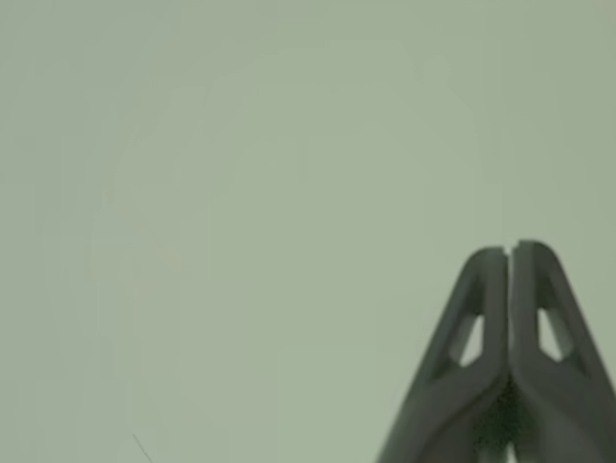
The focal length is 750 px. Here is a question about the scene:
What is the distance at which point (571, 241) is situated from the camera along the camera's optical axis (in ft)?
2.062

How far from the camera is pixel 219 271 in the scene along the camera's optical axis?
65.6cm

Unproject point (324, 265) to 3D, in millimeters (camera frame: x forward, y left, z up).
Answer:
(653, -17, -29)

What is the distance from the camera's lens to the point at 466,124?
22.34 inches

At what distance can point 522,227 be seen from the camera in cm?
62.2

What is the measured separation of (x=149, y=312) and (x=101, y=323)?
43mm

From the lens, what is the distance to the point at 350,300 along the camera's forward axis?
0.671 meters

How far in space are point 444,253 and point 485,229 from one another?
4.1 cm

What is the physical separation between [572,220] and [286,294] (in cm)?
25.4

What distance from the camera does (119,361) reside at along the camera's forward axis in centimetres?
71.4

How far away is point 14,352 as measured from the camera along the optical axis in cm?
70.8

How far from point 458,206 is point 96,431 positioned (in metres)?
0.403

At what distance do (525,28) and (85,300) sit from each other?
1.370ft

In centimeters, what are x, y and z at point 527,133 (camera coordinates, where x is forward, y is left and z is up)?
(56.9, -17.0, 7.7)

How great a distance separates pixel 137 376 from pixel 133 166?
218mm

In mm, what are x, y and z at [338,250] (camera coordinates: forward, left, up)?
(645, -28, -15)

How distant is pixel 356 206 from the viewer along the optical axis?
61.9cm

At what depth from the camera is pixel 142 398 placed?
2.413 ft
